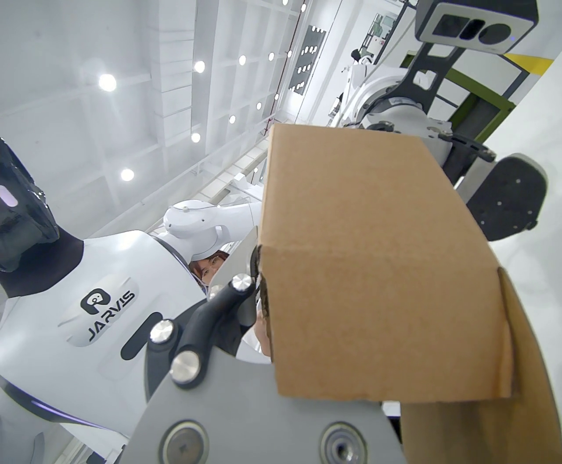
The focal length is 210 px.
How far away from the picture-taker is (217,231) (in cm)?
48.9

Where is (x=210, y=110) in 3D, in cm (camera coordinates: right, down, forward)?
(-159.4, -261.5, 493.2)

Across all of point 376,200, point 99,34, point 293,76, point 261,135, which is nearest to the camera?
point 376,200

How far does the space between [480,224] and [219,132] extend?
242.88 inches

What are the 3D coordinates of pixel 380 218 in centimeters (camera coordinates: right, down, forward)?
(3.7, 0.0, 7.3)

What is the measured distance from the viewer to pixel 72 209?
11.609ft

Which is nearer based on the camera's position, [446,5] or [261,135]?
[446,5]

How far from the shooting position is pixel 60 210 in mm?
3379

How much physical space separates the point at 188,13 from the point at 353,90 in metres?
5.098

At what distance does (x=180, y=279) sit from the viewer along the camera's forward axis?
35.6 centimetres

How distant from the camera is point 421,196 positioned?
82 millimetres

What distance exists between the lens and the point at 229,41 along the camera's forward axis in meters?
4.321

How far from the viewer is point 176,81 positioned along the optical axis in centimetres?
403.4

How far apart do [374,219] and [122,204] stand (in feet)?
17.607

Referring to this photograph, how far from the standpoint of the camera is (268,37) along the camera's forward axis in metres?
5.121

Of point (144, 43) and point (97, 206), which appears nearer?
point (144, 43)

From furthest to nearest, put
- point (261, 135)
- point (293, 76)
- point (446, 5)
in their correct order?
point (261, 135)
point (293, 76)
point (446, 5)

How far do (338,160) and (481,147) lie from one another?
0.410 ft

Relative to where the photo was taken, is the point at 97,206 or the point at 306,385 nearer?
the point at 306,385

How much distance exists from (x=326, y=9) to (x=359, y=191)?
7034 mm

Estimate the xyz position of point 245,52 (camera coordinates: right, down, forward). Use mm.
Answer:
(-752, -3944, 4787)

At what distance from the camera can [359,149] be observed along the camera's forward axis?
0.102m

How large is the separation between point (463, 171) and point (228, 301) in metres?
0.186
